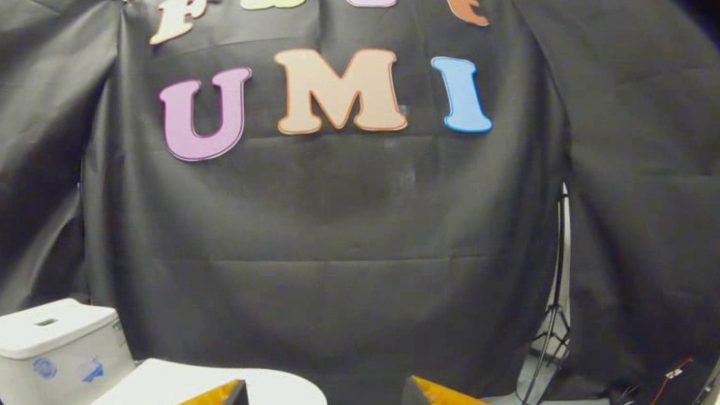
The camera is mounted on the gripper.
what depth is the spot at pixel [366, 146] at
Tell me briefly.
Roughly 0.742 metres.
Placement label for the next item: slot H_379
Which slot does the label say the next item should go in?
H_379
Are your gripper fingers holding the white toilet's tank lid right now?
No, they aren't.
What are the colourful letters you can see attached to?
The colourful letters are on the black cloth backdrop.
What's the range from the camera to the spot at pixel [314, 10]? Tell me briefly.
Depth: 0.757 metres.
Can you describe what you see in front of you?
A wrinkled black cloth backdrop fills most of the view, with colourful letters on it, including a row that reads UMI. At the lower left is a white toilet with blue marks on its tank, and two orange-and-black gripper fingertips show at the bottom edge.
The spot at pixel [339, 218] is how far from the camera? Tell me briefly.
I'd estimate 0.710 metres.
